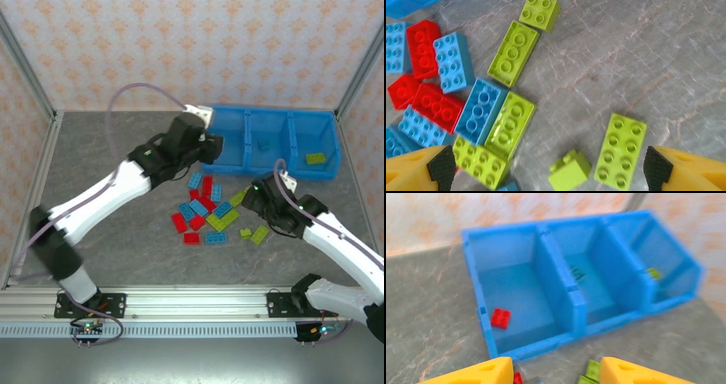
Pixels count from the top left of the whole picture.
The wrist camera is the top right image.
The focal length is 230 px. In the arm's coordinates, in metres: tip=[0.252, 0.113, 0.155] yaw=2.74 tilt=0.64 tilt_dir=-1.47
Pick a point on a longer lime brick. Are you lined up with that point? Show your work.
Longer lime brick: at (620, 151)
Spot straight below the gripper: (598, 118)
Offset right in the picture ≈ 0.021 m
Offset up in the picture ≈ -0.028 m
Picture right, in the arm's axes = (cos(yaw), sin(yaw)) = (cos(2.74), sin(2.74)) = (-0.920, 0.391)
Picture up, in the arm's axes = (-sin(yaw), cos(yaw)) = (-0.391, -0.920)
Move = offset right × picture right + offset up × picture up = 0.021 × (-0.920, 0.391) + (-0.028) × (-0.391, -0.920) = (-0.008, 0.034) m
Target = tip + move = (0.252, 0.113) + (-0.008, 0.034) = (0.244, 0.147) m
Distance to move = √((-0.008)² + 0.034²) = 0.035 m
Lined up (within 0.02 m)? 0.035 ≥ 0.02, so no
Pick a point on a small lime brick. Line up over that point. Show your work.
Small lime brick: at (570, 171)
Spot straight below the gripper: (598, 118)
Offset right in the picture ≈ -0.020 m
Offset up in the picture ≈ -0.043 m
Picture right, in the arm's axes = (cos(yaw), sin(yaw)) = (cos(2.74), sin(2.74)) = (-0.920, 0.391)
Picture up, in the arm's axes = (-sin(yaw), cos(yaw)) = (-0.391, -0.920)
Move = offset right × picture right + offset up × picture up = -0.020 × (-0.920, 0.391) + (-0.043) × (-0.391, -0.920) = (0.035, 0.032) m
Target = tip + move = (0.252, 0.113) + (0.035, 0.032) = (0.287, 0.145) m
Distance to move = √(0.035² + 0.032²) = 0.047 m
Lined up already (within 0.02 m)? 0.047 ≥ 0.02, so no
